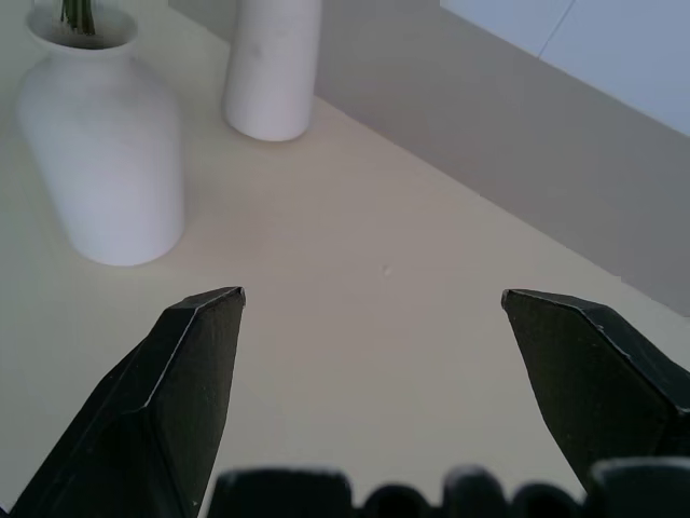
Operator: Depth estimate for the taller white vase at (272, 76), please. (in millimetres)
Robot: roughly 337 mm
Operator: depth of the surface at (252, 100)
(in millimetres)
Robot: roughly 351 mm
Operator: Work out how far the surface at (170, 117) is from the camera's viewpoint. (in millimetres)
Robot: roughly 231 mm
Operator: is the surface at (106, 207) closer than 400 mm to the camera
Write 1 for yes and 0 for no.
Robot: 1
